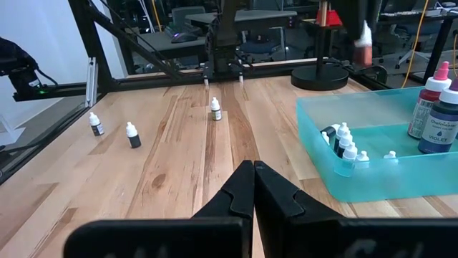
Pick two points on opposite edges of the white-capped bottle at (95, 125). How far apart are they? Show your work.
Real span ≈ 4.7 cm
Edges: (90, 113), (100, 134)
Span in pixels = √((100 - 90)² + (134 - 113)²) = 23 px
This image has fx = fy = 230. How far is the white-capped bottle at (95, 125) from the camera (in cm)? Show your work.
Distance = focal length × real span / span in pixels = 230 × 4.7 / 23 = 47.0 cm
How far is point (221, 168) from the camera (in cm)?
35.4
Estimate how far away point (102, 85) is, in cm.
71.6
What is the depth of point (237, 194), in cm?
7.1
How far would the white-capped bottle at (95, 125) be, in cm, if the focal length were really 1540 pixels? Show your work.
Distance = focal length × real span / span in pixels = 1540 × 4.7 / 23 = 314.7 cm
